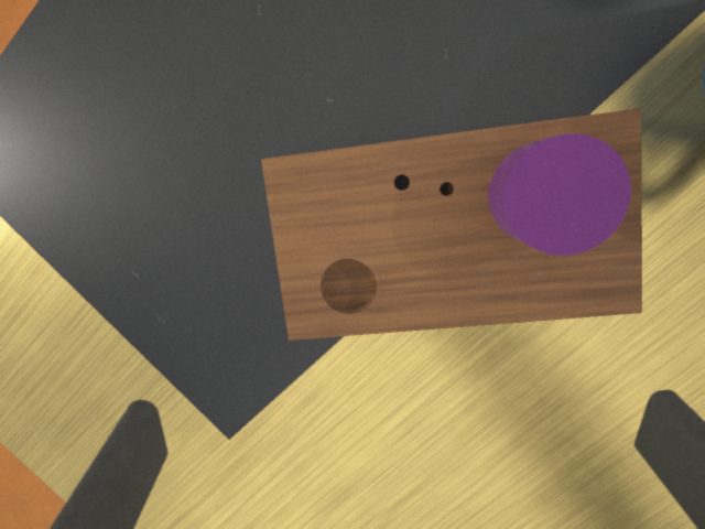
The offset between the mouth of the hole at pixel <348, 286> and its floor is 0.01 m.
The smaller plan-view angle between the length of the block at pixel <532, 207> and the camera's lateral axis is 7 deg.
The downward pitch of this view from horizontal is 77 deg.
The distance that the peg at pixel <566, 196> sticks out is 0.03 m.
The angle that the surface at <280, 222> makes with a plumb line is 90 deg.
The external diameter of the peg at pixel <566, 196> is 0.04 m.
